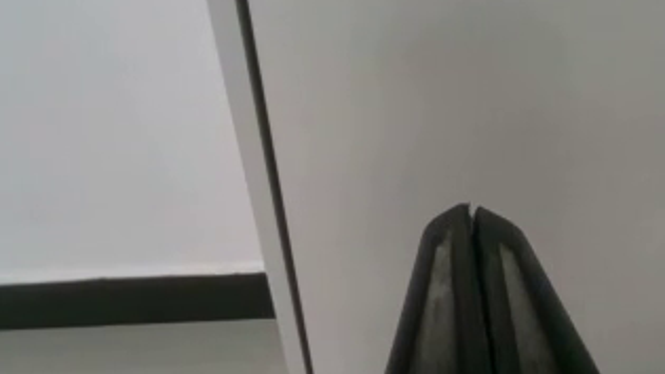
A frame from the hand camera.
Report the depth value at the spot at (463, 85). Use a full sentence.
Looking through the camera, the spot at (463, 85) is about 22.9 cm away.
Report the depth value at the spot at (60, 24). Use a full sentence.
Looking through the camera, the spot at (60, 24) is about 53.0 cm away.
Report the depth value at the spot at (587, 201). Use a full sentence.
Looking through the camera, the spot at (587, 201) is about 26.5 cm away.
